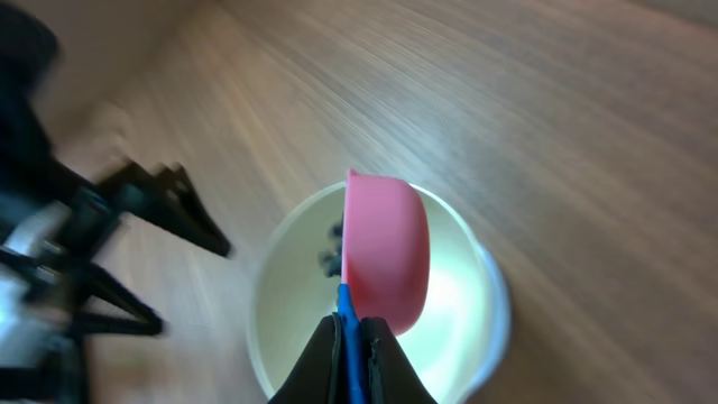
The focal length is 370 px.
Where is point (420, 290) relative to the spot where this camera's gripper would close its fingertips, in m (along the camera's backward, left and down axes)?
(-0.037, -0.024, -0.003)

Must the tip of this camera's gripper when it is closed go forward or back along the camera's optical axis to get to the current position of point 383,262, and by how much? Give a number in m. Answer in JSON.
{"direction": "forward", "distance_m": 0.030}

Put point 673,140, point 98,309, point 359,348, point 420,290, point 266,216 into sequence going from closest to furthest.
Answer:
1. point 359,348
2. point 420,290
3. point 673,140
4. point 98,309
5. point 266,216

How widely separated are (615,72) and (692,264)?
167mm

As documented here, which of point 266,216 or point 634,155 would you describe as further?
point 266,216

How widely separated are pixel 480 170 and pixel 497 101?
0.073m

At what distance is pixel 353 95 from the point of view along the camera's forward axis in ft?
1.438

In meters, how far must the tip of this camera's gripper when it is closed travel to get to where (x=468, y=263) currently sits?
0.179

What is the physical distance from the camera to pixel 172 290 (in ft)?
1.520

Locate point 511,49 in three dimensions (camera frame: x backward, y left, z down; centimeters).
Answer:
(-36.2, -15.6, -15.2)

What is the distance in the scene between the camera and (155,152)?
0.602 meters

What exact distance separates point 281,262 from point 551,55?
0.310 meters

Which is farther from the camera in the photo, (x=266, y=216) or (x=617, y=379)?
(x=266, y=216)

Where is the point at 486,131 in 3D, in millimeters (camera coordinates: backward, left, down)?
(-343, -124, -66)

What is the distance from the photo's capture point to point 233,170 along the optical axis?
1.611ft

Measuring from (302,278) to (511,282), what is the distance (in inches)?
6.55

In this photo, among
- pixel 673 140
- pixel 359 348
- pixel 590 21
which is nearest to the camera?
pixel 359 348

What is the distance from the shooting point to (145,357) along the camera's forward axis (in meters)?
0.443

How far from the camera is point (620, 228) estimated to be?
265mm

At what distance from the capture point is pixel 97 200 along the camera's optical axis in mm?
221

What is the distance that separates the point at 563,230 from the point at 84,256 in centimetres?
34.1

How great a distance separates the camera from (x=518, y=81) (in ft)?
1.134

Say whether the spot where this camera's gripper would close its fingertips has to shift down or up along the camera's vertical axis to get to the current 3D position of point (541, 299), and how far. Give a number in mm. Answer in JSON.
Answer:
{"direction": "down", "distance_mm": 39}

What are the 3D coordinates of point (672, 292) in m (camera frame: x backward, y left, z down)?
(-0.239, -0.211, 0.060)

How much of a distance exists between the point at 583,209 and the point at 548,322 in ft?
0.301

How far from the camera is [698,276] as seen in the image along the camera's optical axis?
9.30 inches

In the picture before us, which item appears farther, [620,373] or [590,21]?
[590,21]
